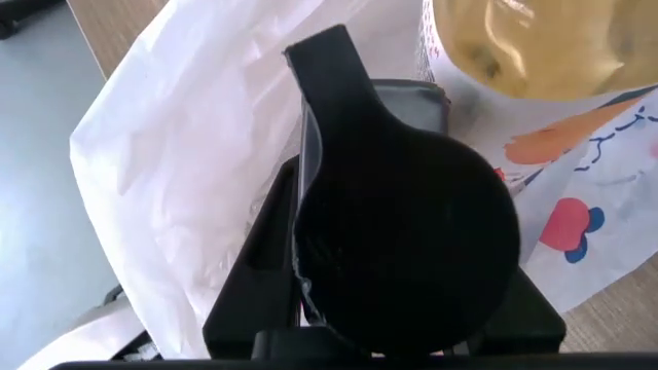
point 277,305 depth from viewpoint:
7.3 centimeters
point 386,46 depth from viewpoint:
22.6 centimeters
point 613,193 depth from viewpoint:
13.9 centimeters
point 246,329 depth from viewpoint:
6.9 centimeters
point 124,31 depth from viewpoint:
27.0 centimeters
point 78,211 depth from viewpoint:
107.2 centimeters
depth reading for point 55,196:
109.8 centimeters
